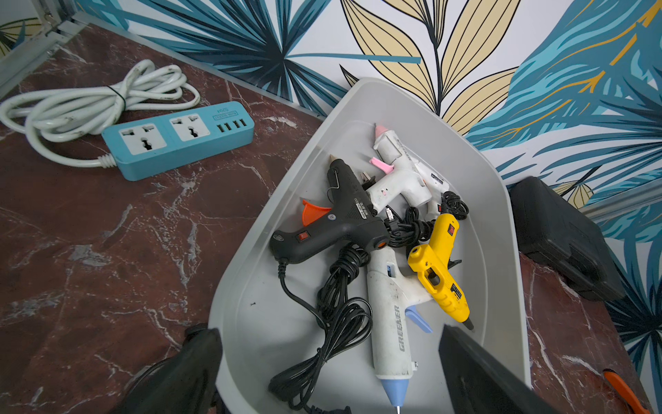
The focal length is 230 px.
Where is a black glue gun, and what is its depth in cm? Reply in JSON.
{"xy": [348, 222], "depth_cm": 28.4}
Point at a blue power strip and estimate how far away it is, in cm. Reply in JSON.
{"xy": [157, 144], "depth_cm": 25.8}
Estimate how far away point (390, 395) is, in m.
0.24
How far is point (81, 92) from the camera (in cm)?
24.9
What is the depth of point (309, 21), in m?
0.34
